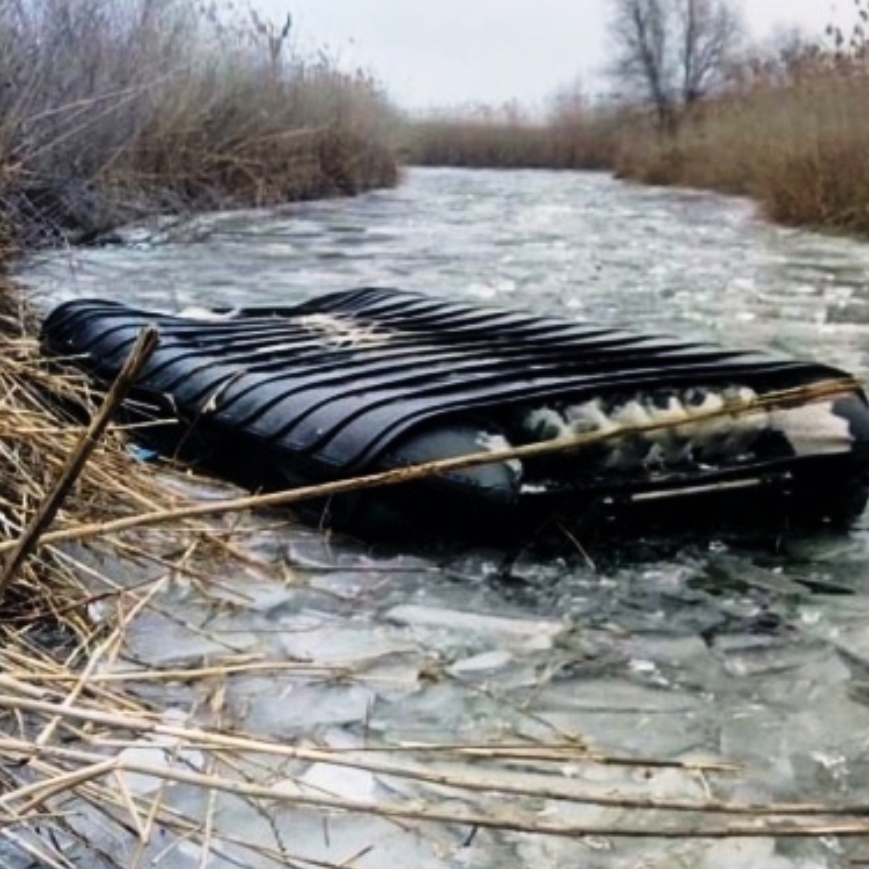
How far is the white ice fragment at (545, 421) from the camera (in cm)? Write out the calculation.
Opposite edges: (520, 426), (569, 426)
Actual size ≈ 8.7 cm
Apparent size = 569 − 520 = 49 px
Focal length ≈ 1420 px
Depth = focal length × actual size / apparent size = 1420 × 8.7 / 49 = 252.1 cm
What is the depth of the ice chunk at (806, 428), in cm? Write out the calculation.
Opposite edges: (773, 430), (847, 421)
Actual size ≈ 14.2 cm
Apparent size = √((847 − 773)² + (430 − 421)²) = 75 px
Depth = focal length × actual size / apparent size = 1420 × 14.2 / 75 = 268.9 cm
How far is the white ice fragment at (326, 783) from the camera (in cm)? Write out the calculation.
Opposite edges: (275, 782), (377, 799)
Actual size ≈ 11.9 cm
Apparent size = √((377 − 275)² + (799 − 782)²) = 103 px
Depth = focal length × actual size / apparent size = 1420 × 11.9 / 103 = 164.1 cm
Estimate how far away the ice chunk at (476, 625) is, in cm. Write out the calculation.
Opposite edges: (383, 616), (561, 637)
Actual size ≈ 27.0 cm
Apparent size = √((561 − 383)² + (637 − 616)²) = 179 px
Depth = focal length × actual size / apparent size = 1420 × 27.0 / 179 = 214.2 cm
